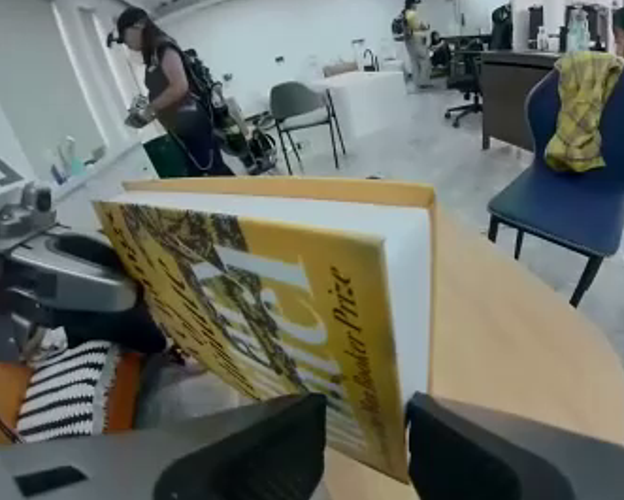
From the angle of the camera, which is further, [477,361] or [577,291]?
[577,291]

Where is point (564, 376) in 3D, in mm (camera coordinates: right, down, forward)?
(362, 190, 291)

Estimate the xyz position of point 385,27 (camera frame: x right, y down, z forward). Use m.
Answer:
(1.268, -4.499, 4.762)

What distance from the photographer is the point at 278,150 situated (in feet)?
9.64

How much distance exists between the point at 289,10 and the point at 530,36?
13.511 ft

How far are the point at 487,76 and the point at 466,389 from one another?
2.05 metres

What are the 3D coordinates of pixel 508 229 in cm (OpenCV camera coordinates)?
(94.3, -10.9, 116.8)

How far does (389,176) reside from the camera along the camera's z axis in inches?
77.72

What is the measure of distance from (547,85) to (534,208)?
1.413ft

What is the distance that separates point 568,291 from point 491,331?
0.79 metres

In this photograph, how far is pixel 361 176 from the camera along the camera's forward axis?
2103mm

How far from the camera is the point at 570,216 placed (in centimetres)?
56.8

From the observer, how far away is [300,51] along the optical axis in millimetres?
4844

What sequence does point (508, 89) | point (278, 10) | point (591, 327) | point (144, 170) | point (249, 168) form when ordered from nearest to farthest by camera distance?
point (591, 327) → point (508, 89) → point (144, 170) → point (249, 168) → point (278, 10)

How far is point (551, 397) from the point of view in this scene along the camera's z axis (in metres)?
0.28

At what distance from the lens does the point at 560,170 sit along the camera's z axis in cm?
68.8

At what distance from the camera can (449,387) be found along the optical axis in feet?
1.17

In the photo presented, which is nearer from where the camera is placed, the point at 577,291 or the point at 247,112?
the point at 577,291

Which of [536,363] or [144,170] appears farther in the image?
[144,170]

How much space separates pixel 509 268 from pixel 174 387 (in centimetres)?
127.5

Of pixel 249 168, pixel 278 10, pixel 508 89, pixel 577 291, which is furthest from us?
pixel 278 10

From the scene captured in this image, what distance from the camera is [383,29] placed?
4775mm

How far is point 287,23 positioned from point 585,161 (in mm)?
5683
